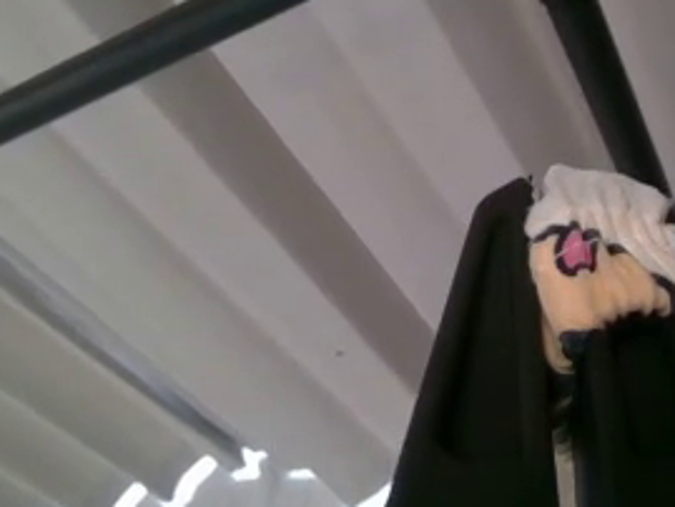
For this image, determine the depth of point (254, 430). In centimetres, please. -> 147.4 centimetres
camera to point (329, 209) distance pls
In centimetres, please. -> 107.0 centimetres
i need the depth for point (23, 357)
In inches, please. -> 58.5 inches
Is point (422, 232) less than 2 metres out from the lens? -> yes
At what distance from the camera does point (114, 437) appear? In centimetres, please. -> 164.9 centimetres
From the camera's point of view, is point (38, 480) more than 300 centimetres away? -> no
